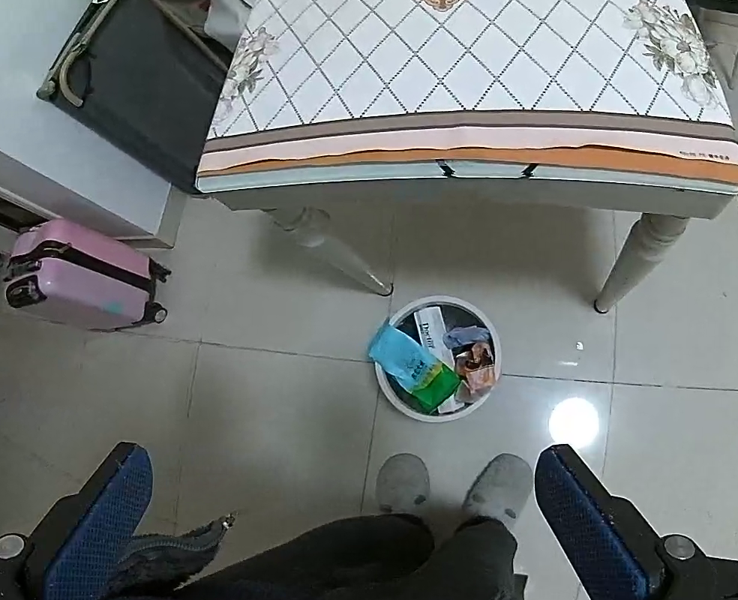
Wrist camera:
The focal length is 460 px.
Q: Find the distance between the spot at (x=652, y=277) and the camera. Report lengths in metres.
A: 1.066
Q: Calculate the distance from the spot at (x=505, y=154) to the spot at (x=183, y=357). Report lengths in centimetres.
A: 125.5
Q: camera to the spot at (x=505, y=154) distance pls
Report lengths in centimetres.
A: 47.7
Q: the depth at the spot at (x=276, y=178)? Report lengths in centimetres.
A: 56.9
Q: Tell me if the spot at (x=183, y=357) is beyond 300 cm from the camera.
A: no
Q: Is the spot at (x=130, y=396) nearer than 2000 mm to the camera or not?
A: yes
